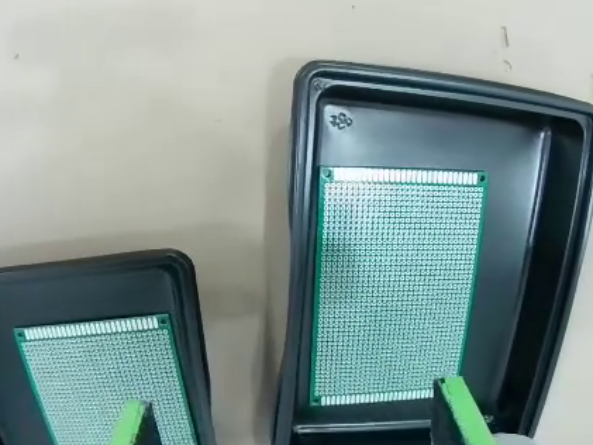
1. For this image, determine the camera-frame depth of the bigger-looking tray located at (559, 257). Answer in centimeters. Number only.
21.9
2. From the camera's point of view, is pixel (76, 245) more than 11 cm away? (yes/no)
Yes
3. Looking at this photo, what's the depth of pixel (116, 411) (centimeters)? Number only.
23.2
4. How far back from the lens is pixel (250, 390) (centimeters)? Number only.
23.8
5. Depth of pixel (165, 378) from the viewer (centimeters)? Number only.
22.8
